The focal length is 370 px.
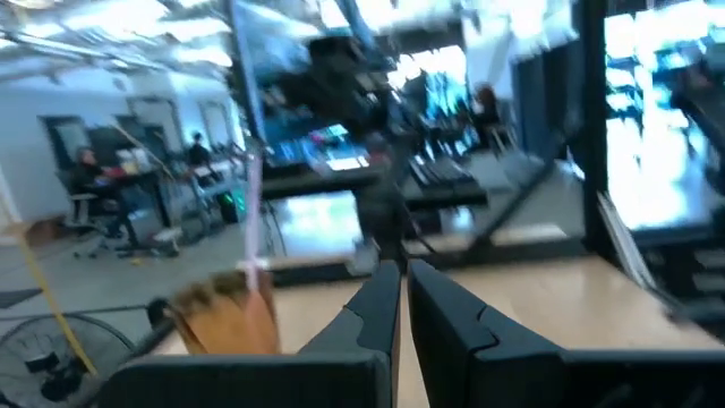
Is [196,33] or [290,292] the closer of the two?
[290,292]

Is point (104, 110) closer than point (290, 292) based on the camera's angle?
No

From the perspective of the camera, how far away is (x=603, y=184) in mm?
601

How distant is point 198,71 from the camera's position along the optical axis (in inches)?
189.50

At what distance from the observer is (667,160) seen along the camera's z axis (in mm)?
3669

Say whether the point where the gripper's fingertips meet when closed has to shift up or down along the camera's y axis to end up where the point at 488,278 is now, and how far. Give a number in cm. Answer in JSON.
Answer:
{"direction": "down", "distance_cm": 9.9}

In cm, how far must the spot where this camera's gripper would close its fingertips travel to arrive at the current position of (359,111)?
40.3

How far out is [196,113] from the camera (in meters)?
4.986

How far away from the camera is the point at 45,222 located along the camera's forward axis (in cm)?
461.7

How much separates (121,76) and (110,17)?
681 millimetres

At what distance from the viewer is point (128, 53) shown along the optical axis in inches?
181.36

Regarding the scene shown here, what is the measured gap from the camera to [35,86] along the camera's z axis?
4.410 m

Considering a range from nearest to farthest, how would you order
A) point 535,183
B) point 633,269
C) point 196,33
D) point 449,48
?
point 633,269
point 535,183
point 449,48
point 196,33

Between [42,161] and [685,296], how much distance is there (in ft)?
19.777

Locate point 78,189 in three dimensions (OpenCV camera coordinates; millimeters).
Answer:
(-3504, -221, 4434)

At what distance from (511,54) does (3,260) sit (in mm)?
7069

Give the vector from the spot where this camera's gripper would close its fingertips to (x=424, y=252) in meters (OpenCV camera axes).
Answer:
(0.102, 0.065, 0.592)

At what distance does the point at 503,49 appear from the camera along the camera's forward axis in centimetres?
415.4

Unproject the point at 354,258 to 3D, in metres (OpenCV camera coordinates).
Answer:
(-0.023, 0.102, 0.736)

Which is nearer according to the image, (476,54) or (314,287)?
(314,287)

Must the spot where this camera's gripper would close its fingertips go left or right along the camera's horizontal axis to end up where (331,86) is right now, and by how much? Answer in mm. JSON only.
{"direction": "left", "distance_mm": 52}

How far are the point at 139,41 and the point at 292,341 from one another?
5425 millimetres

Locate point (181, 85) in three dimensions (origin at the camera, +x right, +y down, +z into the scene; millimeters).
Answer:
(-2460, -1638, 4878)

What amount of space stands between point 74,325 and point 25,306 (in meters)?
2.623

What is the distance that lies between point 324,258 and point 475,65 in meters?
4.036

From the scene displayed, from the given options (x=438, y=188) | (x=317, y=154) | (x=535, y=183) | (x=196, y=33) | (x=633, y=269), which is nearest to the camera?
(x=633, y=269)

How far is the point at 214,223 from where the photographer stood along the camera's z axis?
4979 mm
